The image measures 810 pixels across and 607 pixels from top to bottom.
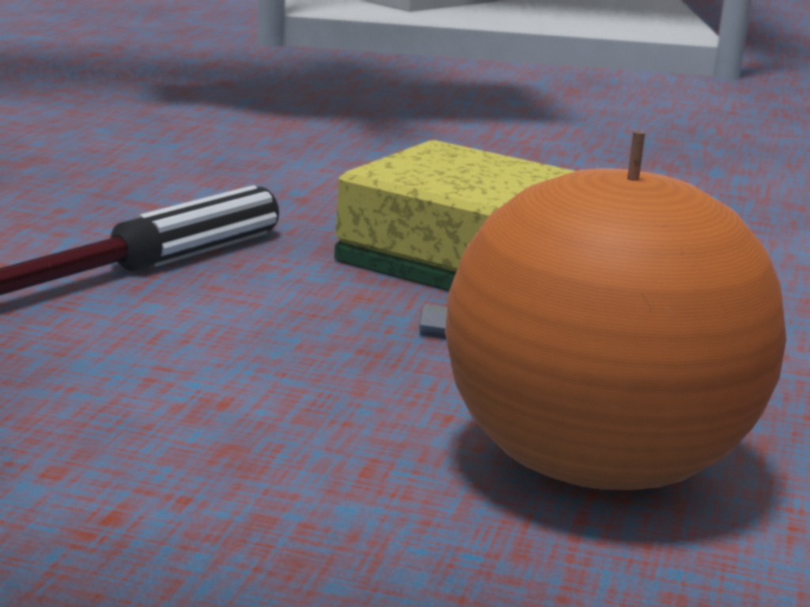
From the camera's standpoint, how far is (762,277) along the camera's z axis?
321mm

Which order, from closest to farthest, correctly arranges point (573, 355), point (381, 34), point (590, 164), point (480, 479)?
point (573, 355), point (480, 479), point (590, 164), point (381, 34)

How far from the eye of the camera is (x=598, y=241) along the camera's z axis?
31.1 centimetres

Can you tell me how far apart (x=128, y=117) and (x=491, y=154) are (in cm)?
18.1

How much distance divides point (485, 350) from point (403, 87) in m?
0.393

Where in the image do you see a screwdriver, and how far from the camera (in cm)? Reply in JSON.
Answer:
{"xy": [157, 238], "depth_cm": 44.6}

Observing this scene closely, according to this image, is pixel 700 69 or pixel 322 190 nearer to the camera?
pixel 322 190

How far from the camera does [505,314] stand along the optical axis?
0.315 meters

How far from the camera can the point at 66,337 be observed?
15.74 inches

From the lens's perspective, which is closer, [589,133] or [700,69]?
[589,133]

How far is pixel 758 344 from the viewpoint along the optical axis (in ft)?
1.038

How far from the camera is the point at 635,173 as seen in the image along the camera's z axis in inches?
12.91

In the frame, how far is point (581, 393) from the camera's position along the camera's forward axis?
0.309m

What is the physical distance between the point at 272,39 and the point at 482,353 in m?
0.464

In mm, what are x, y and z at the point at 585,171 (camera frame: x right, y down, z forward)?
(39, -28, 339)

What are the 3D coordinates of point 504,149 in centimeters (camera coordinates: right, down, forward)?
(3.8, -5.9, 60.9)

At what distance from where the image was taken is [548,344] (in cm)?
30.9

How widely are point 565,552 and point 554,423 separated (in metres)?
0.026
